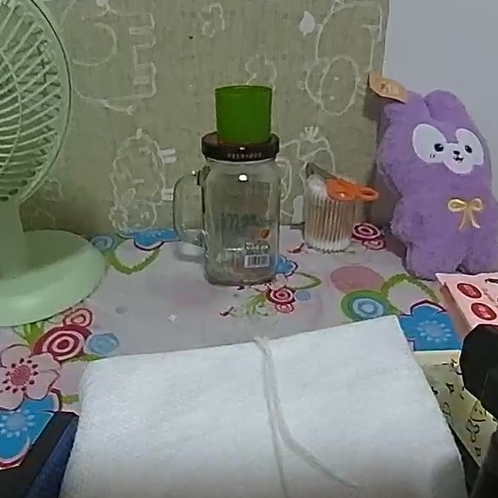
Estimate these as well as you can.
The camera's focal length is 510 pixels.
the green lid aperture needed:
1.9 inches.
depth at the green lid:
16.6 inches.
